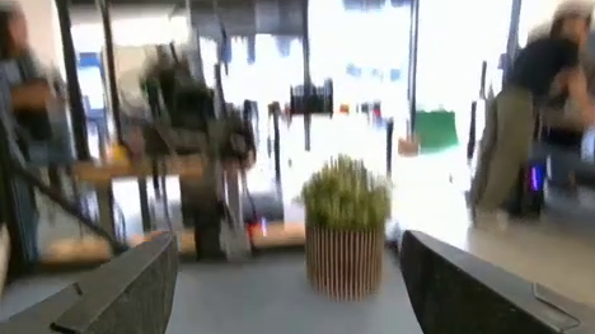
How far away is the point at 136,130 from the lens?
540mm

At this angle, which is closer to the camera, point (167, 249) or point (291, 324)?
point (167, 249)

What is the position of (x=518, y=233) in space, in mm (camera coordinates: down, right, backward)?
(472, 1555, -3067)

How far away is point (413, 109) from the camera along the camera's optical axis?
399.5 centimetres

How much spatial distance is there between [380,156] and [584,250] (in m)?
1.706

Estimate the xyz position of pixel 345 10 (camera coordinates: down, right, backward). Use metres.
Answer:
(-1.431, 0.428, -3.934)

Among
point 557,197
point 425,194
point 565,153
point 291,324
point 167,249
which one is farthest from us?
point 425,194

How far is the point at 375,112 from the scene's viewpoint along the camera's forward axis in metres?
3.982

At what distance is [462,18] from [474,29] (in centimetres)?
15.4

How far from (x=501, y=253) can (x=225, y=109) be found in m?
2.648

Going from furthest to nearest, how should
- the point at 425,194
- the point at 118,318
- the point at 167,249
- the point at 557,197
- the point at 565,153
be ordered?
the point at 425,194
the point at 557,197
the point at 565,153
the point at 167,249
the point at 118,318

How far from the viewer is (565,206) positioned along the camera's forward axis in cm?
357.3

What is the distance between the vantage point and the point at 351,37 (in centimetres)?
395.6

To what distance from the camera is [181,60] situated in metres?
0.617

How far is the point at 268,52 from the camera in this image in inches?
154.22

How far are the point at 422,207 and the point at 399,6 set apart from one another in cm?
183.1

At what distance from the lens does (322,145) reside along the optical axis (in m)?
3.903

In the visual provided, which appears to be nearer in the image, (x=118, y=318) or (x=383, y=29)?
(x=118, y=318)

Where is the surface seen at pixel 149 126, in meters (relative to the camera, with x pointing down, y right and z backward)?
(-0.054, -0.196, -0.539)

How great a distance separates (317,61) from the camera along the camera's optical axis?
3.966 m

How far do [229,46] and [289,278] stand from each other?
11.284 ft

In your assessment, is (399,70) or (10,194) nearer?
(10,194)

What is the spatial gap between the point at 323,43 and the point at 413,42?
0.819m
